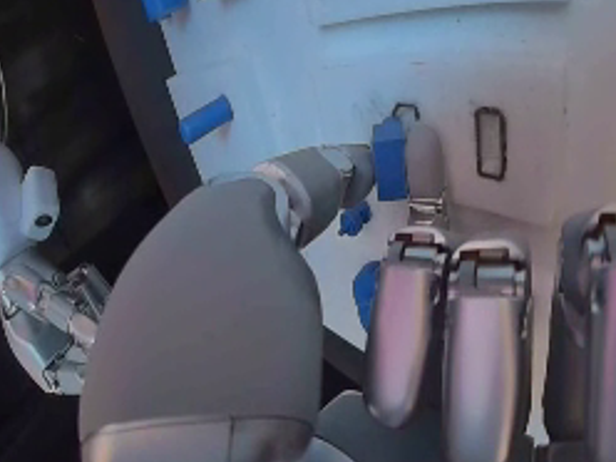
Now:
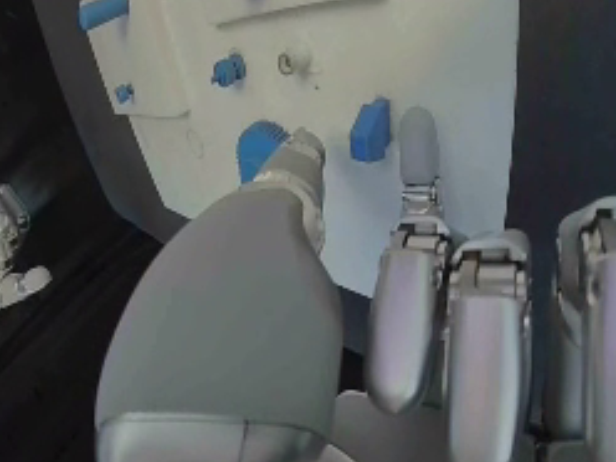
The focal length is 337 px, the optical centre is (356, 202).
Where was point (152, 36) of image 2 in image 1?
[260, 151]
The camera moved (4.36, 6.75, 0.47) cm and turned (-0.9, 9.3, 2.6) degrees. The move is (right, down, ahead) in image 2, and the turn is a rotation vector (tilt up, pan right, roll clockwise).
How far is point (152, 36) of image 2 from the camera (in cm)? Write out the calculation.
Same point in image 1: (260, 151)
Lens distortion: too large to triangulate
Estimated depth ~ 20.2 cm
